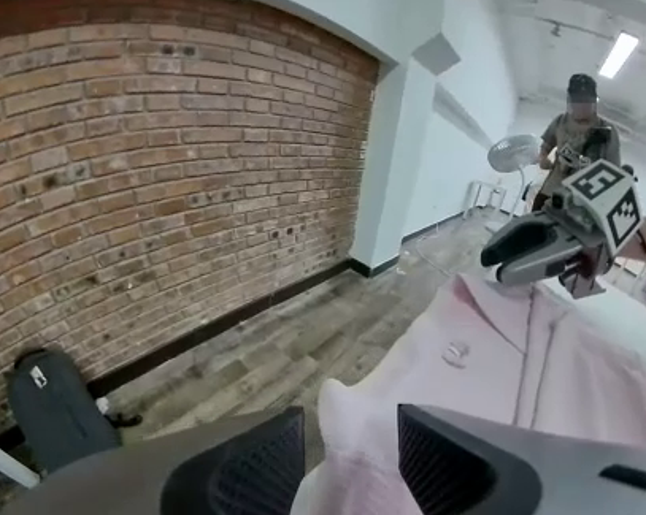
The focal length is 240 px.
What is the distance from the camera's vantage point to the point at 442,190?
2.647 m

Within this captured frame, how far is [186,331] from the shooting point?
3.314 feet

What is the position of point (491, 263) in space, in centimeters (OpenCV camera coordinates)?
(20.7, 0.3, 25.5)

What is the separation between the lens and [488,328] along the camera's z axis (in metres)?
0.206

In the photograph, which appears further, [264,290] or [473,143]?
[473,143]

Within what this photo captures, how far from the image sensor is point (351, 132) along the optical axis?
1313 millimetres

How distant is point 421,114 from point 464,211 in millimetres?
3053

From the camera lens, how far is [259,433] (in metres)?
0.063

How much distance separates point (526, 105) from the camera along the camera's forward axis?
12.617 ft

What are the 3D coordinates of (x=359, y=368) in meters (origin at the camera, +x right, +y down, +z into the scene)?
(0.166, 0.523, 1.039)

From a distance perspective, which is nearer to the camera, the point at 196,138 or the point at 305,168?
the point at 196,138

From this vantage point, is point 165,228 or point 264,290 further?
point 264,290

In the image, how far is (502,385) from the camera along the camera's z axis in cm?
14.3

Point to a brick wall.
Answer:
[116, 197]

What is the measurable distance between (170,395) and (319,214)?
1.163 m

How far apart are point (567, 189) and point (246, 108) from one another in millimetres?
1010

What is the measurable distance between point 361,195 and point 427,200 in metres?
1.250

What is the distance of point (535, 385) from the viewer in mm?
135
